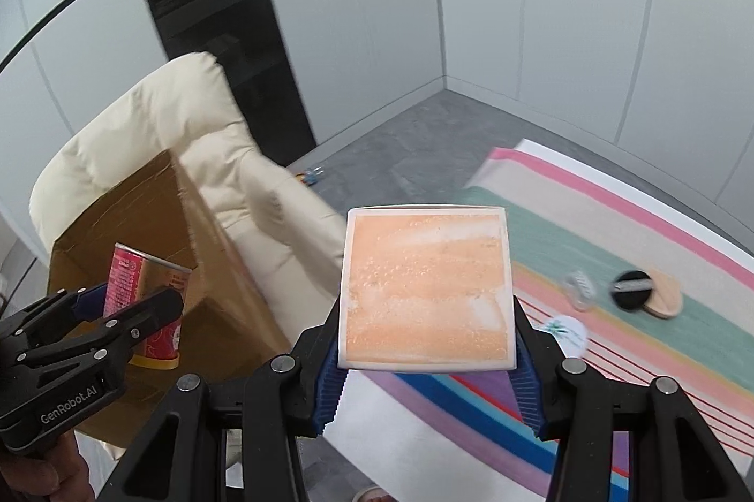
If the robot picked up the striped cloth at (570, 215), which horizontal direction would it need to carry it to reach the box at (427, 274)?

Left

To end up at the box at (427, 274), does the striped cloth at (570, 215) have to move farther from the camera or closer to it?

Closer

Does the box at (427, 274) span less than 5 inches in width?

Yep

